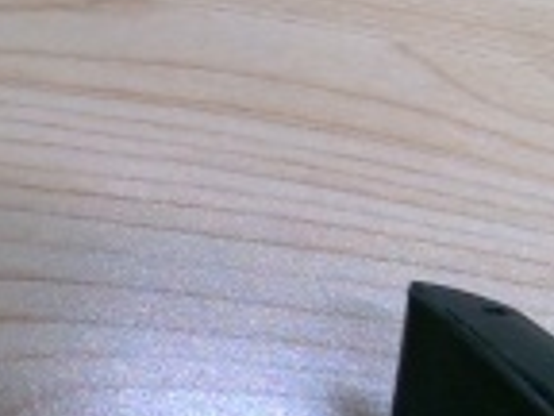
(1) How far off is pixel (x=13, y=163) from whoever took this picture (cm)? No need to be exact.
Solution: 13
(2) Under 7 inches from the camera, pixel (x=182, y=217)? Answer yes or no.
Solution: yes
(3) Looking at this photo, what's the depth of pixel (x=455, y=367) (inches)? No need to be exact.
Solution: 3
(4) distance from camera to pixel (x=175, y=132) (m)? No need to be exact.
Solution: 0.13
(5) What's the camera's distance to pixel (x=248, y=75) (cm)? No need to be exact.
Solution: 14
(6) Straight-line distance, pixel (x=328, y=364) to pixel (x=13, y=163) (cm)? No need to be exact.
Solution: 6
